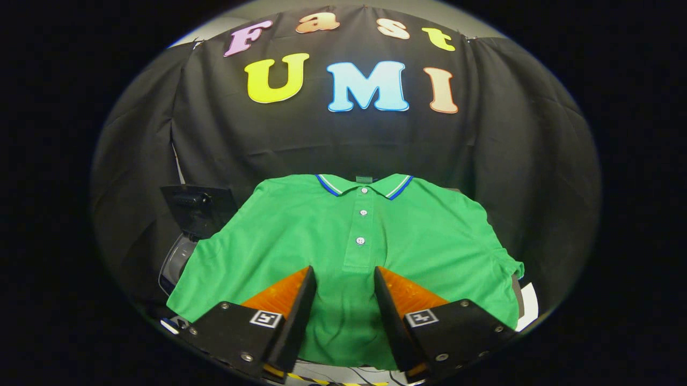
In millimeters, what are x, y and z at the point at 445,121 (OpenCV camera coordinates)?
(462, -428, 659)

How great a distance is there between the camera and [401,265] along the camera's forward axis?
163 mm

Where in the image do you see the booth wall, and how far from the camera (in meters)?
(322, 139), 0.745 meters

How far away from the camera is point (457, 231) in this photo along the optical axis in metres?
0.198

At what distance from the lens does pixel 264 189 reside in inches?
11.55

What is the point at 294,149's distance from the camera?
2.500 ft

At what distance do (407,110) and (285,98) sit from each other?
54.8 cm

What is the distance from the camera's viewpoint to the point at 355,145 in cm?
75.6

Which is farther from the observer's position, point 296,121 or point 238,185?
point 238,185

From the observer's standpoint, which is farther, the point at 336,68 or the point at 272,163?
the point at 272,163

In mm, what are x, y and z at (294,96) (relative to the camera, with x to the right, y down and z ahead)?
(-242, -539, 635)

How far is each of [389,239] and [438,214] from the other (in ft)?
0.318

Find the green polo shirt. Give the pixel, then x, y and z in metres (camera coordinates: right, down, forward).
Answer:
(343, 241), at (-0.005, 0.053, 0.192)

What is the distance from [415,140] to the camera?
72.1cm

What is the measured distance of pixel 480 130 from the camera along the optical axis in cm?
60.9

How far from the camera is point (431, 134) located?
0.699 m

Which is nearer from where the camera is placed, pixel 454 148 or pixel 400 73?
pixel 400 73

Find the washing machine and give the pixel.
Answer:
[185,236]

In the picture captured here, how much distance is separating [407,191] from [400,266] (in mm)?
167

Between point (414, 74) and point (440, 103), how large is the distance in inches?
7.81
